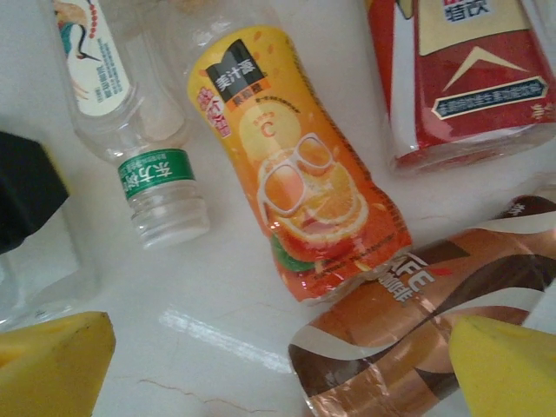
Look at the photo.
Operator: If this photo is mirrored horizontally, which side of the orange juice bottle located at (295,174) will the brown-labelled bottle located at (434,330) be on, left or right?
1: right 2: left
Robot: 2
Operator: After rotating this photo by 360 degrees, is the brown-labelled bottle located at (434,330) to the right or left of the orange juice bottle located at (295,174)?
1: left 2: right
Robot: 2
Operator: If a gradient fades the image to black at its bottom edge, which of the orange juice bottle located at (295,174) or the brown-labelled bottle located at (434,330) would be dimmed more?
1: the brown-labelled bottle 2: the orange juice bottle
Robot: 1
